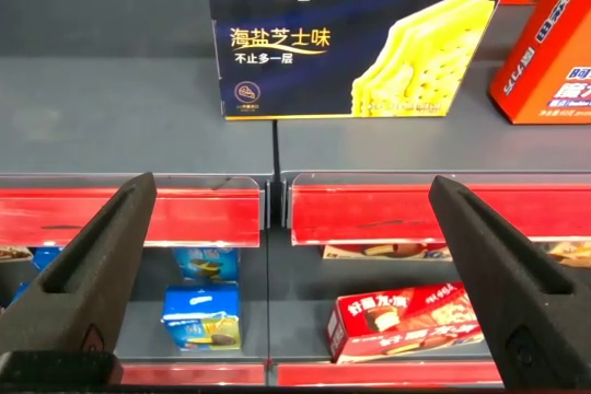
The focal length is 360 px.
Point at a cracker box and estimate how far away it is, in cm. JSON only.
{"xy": [323, 58], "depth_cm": 22.2}
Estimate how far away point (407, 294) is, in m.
0.488
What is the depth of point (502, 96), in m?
0.258
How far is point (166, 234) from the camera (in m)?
0.229
